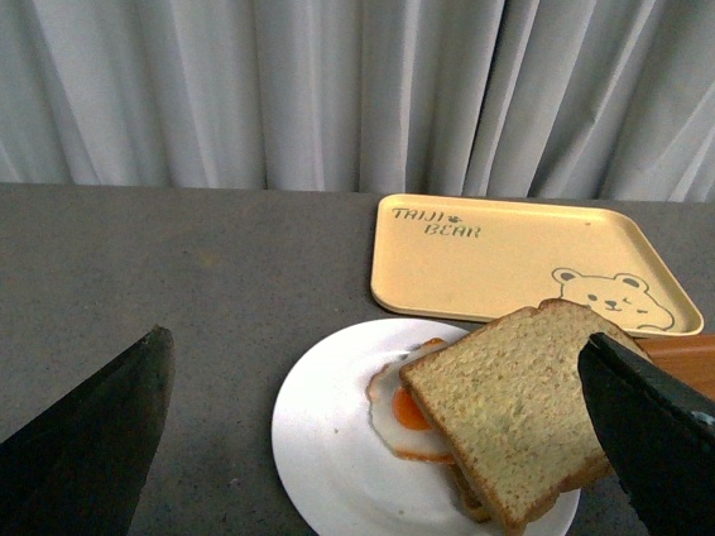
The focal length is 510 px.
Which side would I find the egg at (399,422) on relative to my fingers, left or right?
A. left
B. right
B
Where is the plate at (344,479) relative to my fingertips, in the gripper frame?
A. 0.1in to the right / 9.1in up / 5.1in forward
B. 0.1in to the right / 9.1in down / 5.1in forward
B
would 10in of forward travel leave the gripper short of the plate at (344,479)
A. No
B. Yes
A
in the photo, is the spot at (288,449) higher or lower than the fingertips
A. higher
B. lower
B
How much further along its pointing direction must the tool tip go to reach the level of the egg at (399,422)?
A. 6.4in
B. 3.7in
A
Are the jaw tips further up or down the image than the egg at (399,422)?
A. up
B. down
A
